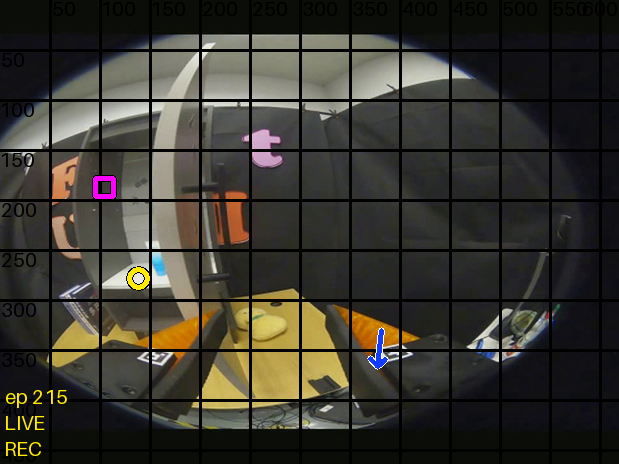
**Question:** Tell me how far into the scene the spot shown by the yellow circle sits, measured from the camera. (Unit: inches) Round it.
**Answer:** Depth: 19 inches.

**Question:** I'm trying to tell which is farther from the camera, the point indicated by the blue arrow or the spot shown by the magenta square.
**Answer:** That's the spot shown by the magenta square.

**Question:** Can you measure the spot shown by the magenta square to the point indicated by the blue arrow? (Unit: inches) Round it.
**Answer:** roughly 32 inches

